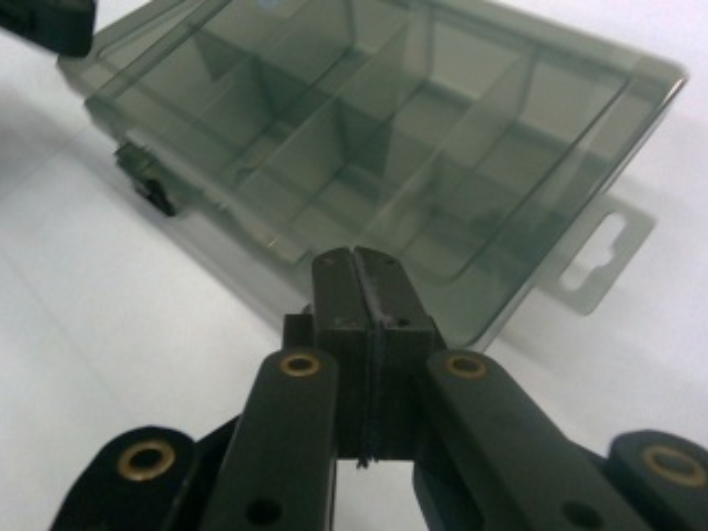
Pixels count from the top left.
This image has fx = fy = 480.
### How far into the scene is point (448, 481), counting from the camera? In centimeters, please. Tell me briefly.
I'd estimate 6.7cm.

### Is the gap between the camera and point (233, 63) smaller than 31cm? Yes or no?
yes

### please estimate depth for point (313, 352)
In centimeters, please. Tell me briefly.
I'd say 7.5cm.

### Would you say point (49, 129) is behind point (372, 492), depth-wise, from the camera's view? Yes or no?
yes

